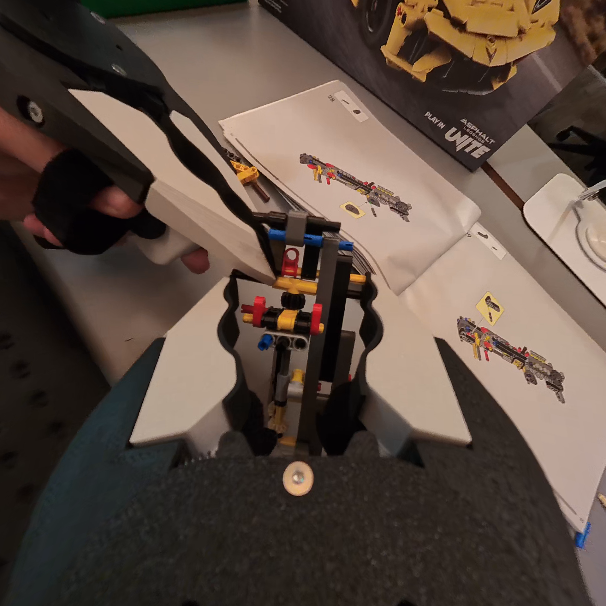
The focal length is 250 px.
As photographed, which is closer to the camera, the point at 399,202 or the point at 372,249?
the point at 372,249

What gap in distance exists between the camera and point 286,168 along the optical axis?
0.272m

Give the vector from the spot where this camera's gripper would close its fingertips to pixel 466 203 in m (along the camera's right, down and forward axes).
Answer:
(0.200, -0.106, 0.157)

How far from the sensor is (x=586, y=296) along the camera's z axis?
0.329m

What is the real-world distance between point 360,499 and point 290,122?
0.356m

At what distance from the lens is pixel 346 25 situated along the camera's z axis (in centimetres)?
31.7

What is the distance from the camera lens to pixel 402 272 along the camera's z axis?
246 mm

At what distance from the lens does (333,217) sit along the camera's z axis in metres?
0.248

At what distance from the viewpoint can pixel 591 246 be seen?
35.1 cm

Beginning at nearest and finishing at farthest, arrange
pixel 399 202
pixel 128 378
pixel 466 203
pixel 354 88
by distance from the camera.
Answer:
pixel 128 378, pixel 399 202, pixel 466 203, pixel 354 88

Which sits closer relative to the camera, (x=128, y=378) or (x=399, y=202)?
(x=128, y=378)

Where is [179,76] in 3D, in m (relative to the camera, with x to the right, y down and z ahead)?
(-0.138, -0.253, 0.283)

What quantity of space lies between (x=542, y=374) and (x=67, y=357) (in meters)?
0.423

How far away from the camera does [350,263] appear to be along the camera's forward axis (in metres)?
0.127

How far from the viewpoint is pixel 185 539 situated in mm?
42

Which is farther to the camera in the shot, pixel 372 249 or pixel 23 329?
pixel 372 249

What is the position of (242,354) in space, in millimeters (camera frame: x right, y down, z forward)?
(-50, 42, 208)

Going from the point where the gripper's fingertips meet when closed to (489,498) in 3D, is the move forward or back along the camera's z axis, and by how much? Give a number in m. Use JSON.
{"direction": "back", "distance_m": 0.102}

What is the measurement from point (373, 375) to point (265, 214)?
9.1 cm

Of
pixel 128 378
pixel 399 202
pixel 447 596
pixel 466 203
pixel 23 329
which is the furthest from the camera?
pixel 466 203

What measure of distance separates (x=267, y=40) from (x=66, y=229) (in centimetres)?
39.7

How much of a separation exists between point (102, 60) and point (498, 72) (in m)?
0.367

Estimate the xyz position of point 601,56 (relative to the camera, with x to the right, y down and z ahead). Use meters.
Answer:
(2.676, -2.212, 2.283)

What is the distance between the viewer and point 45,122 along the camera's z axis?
8.5 centimetres

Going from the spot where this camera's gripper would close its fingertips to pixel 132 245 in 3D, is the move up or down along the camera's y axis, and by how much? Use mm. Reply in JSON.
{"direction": "up", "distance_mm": 34}

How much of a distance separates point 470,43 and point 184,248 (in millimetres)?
370

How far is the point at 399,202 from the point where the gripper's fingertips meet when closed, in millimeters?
201
